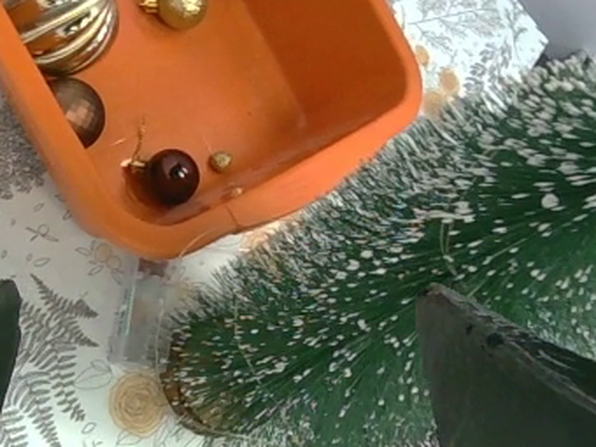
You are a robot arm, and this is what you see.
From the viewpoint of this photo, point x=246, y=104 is 532mm away.
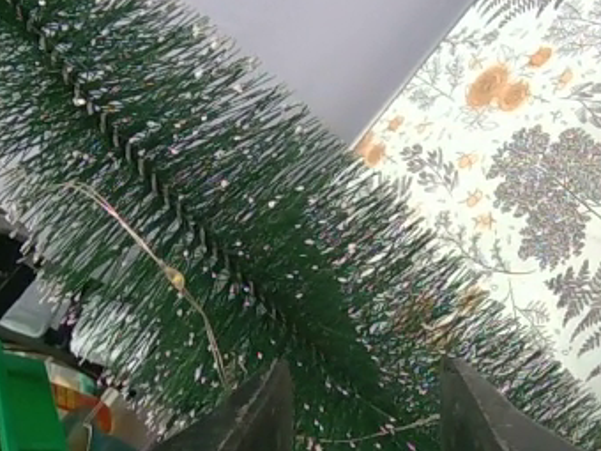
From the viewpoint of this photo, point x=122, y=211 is 189mm away.
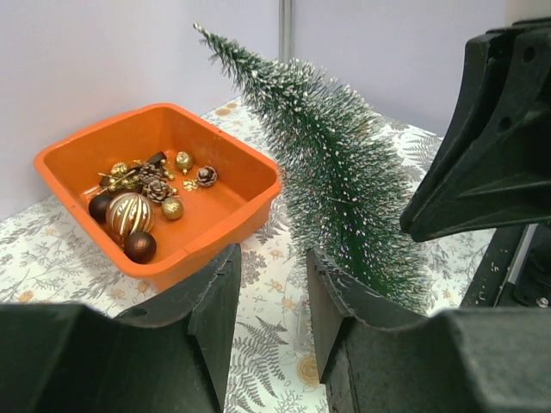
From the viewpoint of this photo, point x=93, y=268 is 534mm away.
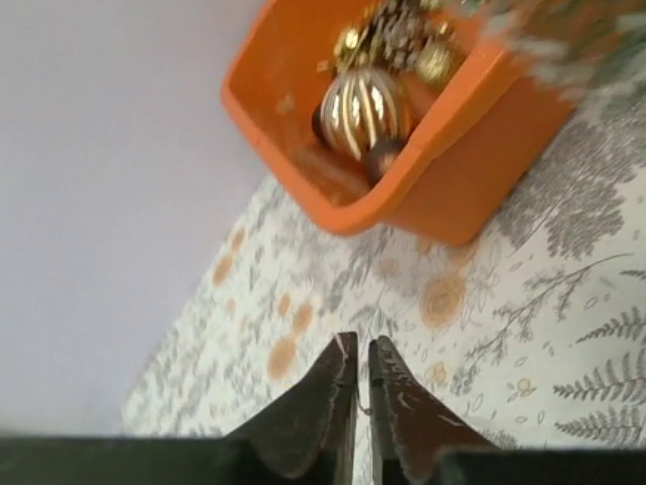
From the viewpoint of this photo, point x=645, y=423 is 254mm away.
